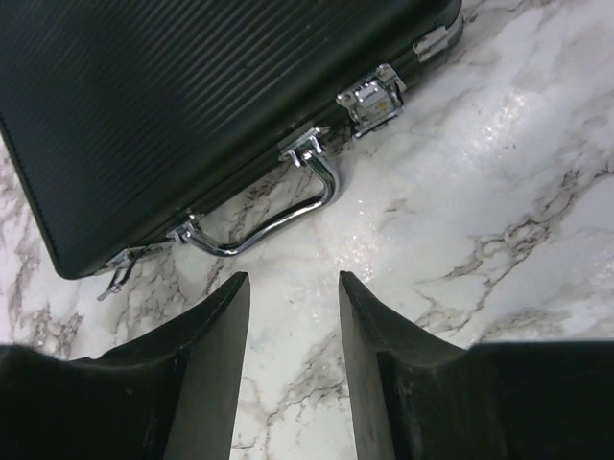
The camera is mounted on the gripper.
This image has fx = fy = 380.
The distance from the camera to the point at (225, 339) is 101 millimeters.
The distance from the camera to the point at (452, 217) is 206 millimeters.
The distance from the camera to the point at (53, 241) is 264 millimeters.
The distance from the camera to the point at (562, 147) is 180 millimeters.
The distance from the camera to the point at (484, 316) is 206 millimeters.
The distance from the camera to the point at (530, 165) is 187 millimeters.
